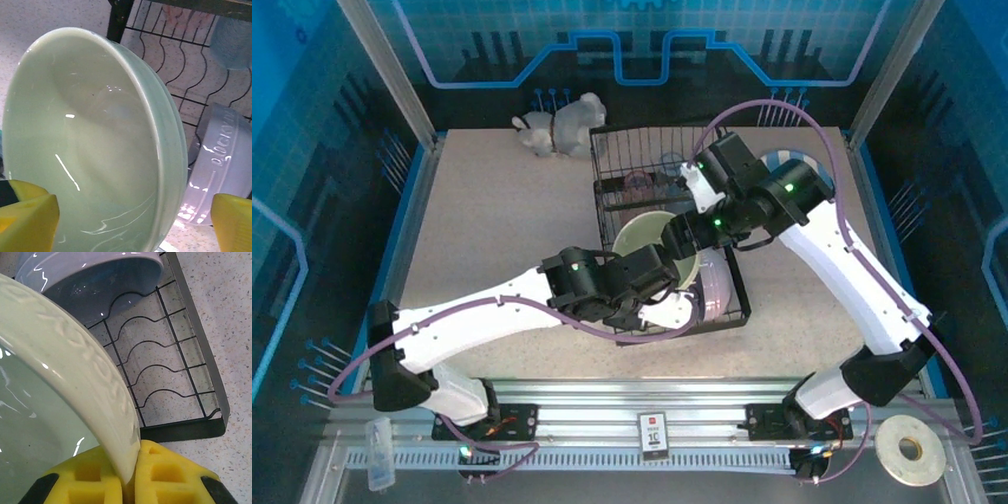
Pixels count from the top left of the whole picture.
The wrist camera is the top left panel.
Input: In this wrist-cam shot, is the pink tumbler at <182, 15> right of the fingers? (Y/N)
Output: Y
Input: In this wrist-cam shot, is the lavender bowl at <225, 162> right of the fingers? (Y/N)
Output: Y
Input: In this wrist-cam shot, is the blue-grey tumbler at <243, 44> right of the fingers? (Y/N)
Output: Y
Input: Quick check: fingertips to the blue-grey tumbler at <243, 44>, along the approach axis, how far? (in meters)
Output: 0.197 meters in the pointing direction.
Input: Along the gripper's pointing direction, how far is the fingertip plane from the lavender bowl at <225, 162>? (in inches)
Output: 3.5 inches from the fingertips.
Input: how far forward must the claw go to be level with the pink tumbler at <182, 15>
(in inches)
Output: I'd say 12.5 inches.
